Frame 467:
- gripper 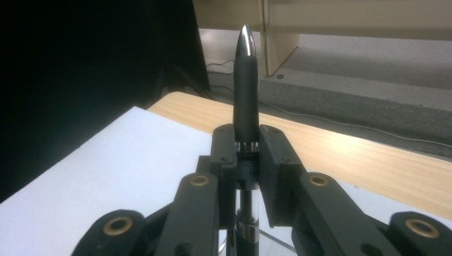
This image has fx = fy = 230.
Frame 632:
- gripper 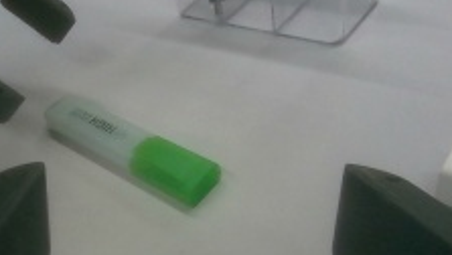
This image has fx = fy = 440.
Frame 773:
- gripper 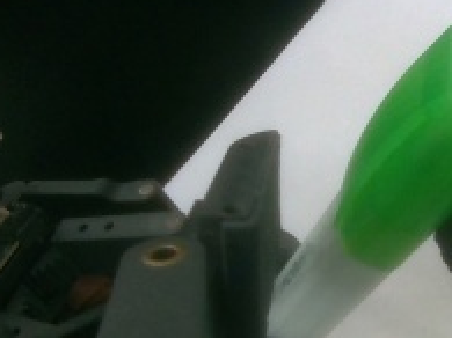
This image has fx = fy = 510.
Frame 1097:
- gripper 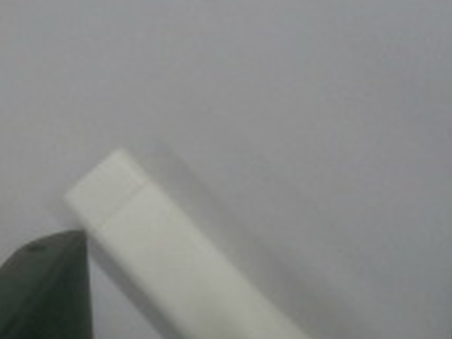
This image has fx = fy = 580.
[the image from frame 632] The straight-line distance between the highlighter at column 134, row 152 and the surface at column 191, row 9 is 0.15 meters.
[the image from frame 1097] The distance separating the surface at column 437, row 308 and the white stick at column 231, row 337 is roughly 0.06 meters.
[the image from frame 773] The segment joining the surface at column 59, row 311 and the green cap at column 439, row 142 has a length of 0.15 meters.
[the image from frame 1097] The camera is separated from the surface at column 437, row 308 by 0.15 meters.
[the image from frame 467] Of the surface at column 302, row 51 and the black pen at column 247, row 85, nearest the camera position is the black pen at column 247, row 85.
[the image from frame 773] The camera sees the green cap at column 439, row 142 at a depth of 0.07 meters.
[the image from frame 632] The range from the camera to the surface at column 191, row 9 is 0.33 meters.
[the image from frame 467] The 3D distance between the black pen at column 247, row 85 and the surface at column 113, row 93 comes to 1.21 meters.
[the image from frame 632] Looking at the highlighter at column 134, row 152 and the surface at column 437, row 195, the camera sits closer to the surface at column 437, row 195.
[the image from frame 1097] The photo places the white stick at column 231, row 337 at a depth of 0.12 meters.
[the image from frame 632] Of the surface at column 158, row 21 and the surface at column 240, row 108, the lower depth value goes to the surface at column 240, row 108.
